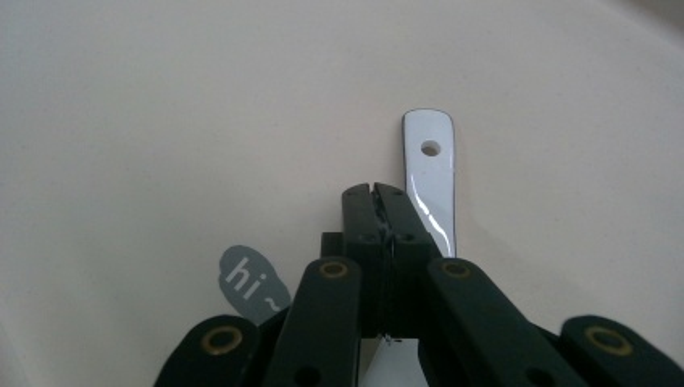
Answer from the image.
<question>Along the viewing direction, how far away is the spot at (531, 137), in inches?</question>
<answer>Around 4.9 in.</answer>
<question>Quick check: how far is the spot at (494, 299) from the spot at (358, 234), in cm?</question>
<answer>~3.0 cm</answer>
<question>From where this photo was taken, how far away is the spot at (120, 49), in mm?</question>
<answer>Somewhere near 157 mm.</answer>
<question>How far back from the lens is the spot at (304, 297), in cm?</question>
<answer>It's 6.2 cm away.</answer>
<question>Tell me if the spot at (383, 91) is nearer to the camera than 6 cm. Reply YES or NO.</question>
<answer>NO</answer>
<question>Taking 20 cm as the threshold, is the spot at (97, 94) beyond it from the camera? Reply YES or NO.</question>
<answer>NO</answer>
